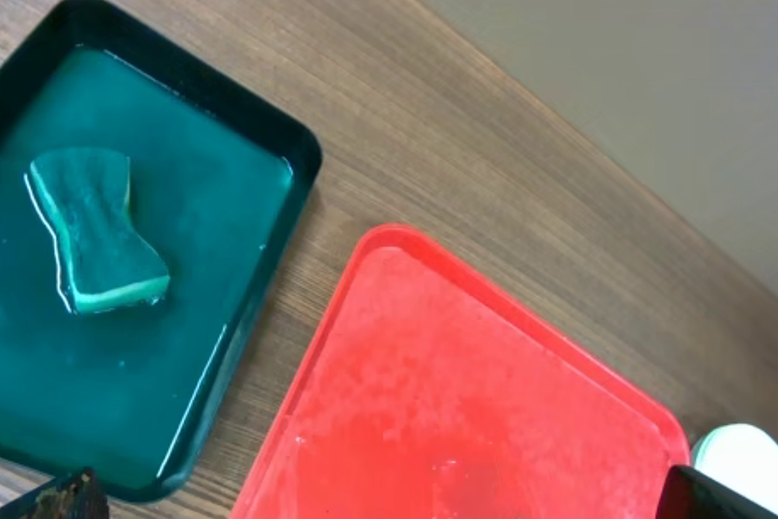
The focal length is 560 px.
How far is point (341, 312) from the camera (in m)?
0.41
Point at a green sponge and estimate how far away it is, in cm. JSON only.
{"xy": [113, 271], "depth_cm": 30.9}
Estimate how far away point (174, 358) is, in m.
0.34
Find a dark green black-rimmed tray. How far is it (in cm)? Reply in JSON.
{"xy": [67, 392], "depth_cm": 30.7}
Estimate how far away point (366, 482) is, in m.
0.38
